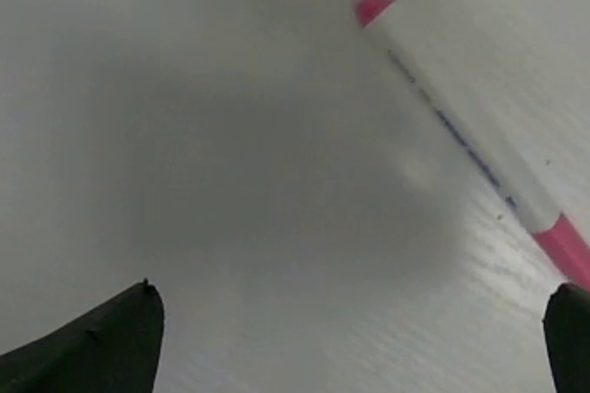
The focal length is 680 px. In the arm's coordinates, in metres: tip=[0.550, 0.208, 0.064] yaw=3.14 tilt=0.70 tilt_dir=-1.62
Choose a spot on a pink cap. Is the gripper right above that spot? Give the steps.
Pink cap: at (563, 243)
Going straight down, the gripper lands at: (347, 231)
Offset right in the picture ≈ 0.071 m
Offset up in the picture ≈ -0.005 m
Picture right, in the arm's axes = (cos(yaw), sin(yaw)) = (cos(3.14), sin(3.14)) = (-1.000, 0.002)
Picture up, in the arm's axes = (-sin(yaw), cos(yaw)) = (-0.002, -1.000)
Move = offset right · picture right + offset up · picture up = 0.071 · (-1.000, 0.002) + (-0.005) · (-0.002, -1.000) = (-0.071, 0.005) m
Goal = tip + move = (0.550, 0.208) + (-0.071, 0.005) = (0.479, 0.213) m
Distance to move = √((-0.071)² + 0.005²) = 0.071 m
Lined up (within 0.02 m)? 0.071 ≥ 0.02, so no
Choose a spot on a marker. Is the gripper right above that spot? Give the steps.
Marker: at (382, 19)
Going straight down, the gripper lands at: (347, 231)
Offset right in the picture ≈ 0.012 m
Offset up in the picture ≈ 0.068 m
Picture right, in the arm's axes = (cos(yaw), sin(yaw)) = (cos(3.14), sin(3.14)) = (-1.000, 0.002)
Picture up, in the arm's axes = (-sin(yaw), cos(yaw)) = (-0.002, -1.000)
Move = offset right · picture right + offset up · picture up = 0.012 · (-1.000, 0.002) + 0.068 · (-0.002, -1.000) = (-0.012, -0.068) m
Goal = tip + move = (0.550, 0.208) + (-0.012, -0.068) = (0.538, 0.140) m
Distance to move = √((-0.012)² + (-0.068)²) = 0.069 m
Lined up (within 0.02 m)? 0.069 ≥ 0.02, so no
